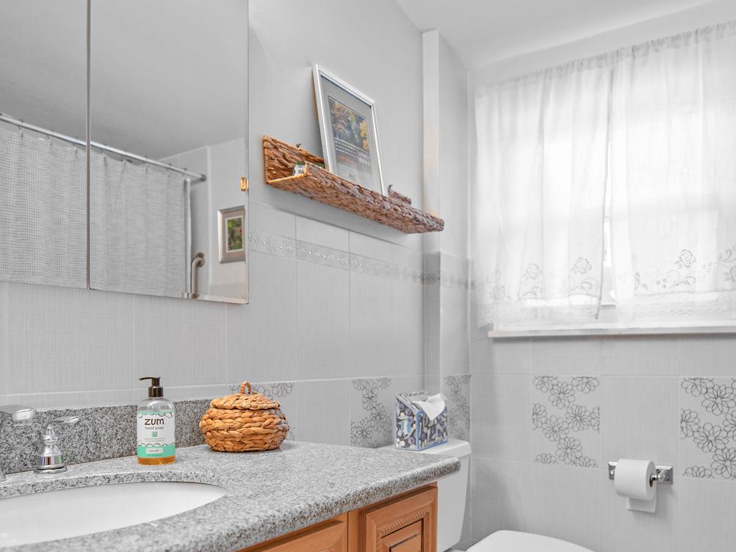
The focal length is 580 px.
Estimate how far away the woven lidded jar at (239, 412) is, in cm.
121.5
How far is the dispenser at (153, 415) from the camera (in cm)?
114.5
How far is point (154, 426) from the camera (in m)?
1.107
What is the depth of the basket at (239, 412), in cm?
121.5
